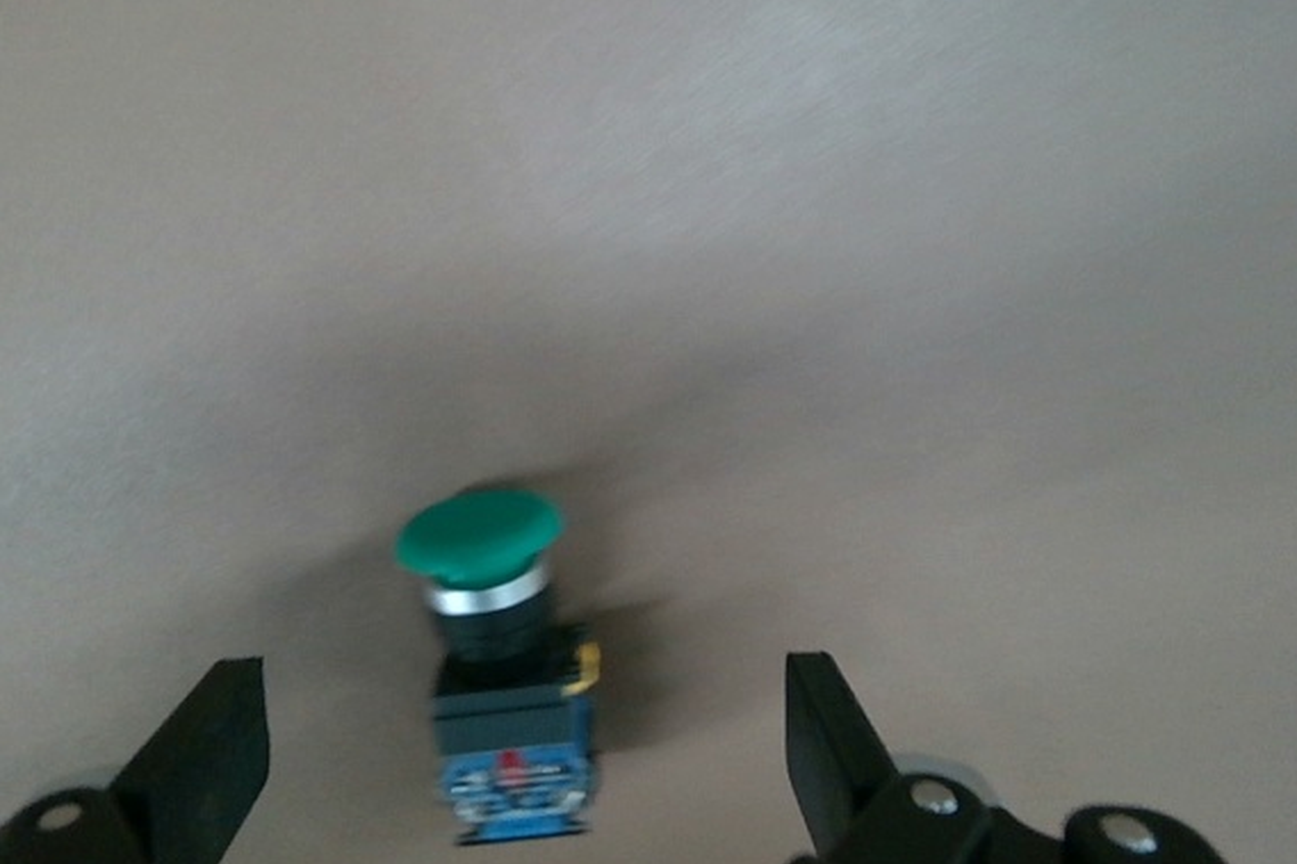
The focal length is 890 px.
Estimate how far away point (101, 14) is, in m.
0.208
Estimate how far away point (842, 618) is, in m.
0.223
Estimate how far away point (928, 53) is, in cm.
20.2
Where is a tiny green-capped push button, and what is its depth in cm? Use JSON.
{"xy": [475, 539], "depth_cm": 20.9}
